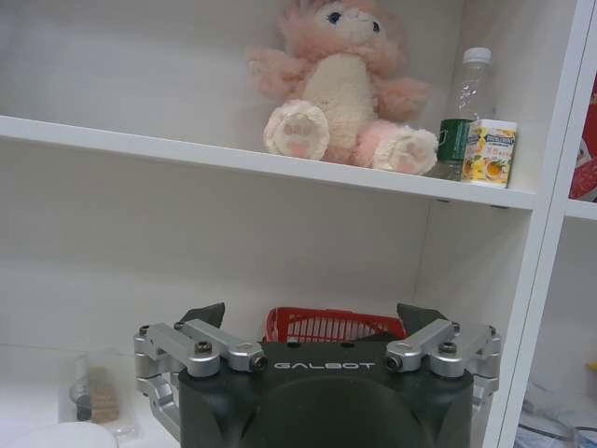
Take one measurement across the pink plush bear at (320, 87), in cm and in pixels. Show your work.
Physical span ~ 22.6 cm
Opposite edges: (258, 87), (425, 87)
Apparent span = 425 - 258 = 167 px
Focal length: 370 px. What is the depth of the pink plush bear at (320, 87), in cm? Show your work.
Distance = focal length * physical span / apparent span = 370 * 22.6 / 167 = 50.1 cm
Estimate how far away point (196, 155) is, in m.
0.35
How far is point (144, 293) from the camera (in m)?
0.60
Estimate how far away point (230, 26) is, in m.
0.56
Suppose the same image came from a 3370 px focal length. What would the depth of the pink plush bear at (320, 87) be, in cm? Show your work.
Distance = focal length * physical span / apparent span = 3370 * 22.6 / 167 = 456.1 cm
